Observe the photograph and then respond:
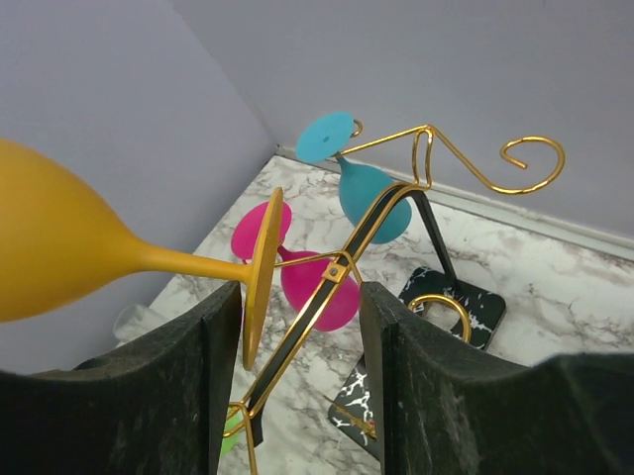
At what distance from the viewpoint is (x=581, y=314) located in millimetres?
485

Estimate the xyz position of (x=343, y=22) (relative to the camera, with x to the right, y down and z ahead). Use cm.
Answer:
(3.3, -29.6, 52.7)

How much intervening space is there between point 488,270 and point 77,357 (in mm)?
834

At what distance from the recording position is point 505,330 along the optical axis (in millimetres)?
513

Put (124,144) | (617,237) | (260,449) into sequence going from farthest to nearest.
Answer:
(124,144)
(260,449)
(617,237)

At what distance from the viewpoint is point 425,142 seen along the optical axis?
2.084 ft

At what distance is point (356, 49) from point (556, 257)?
406mm

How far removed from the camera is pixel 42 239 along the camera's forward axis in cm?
13.5

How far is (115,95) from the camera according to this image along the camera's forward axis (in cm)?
72.0

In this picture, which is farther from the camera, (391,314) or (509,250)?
(509,250)

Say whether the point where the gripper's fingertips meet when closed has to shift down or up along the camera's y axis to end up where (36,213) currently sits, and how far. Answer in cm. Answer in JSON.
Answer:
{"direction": "up", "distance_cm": 2.7}

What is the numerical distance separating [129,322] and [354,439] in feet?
1.11

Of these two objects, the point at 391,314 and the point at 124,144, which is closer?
the point at 391,314

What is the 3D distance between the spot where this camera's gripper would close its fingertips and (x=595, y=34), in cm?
38.3

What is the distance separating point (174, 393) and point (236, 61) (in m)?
0.83

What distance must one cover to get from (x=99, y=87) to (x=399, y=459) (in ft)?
2.65

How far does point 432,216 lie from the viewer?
0.41 metres

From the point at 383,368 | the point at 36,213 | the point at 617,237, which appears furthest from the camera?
the point at 617,237

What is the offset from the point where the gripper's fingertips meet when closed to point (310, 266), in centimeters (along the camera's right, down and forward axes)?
(-0.3, 1.3, 29.6)

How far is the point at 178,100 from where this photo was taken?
0.80m

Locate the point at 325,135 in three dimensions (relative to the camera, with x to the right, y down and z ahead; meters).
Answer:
(0.007, -0.118, 0.442)

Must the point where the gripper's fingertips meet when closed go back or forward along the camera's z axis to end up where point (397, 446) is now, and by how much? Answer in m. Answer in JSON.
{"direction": "back", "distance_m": 0.063}

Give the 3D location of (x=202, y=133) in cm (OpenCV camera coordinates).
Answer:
(-25.8, -23.6, 86.3)

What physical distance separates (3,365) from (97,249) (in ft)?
2.67

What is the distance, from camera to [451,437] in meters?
0.06

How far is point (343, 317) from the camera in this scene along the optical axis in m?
0.48
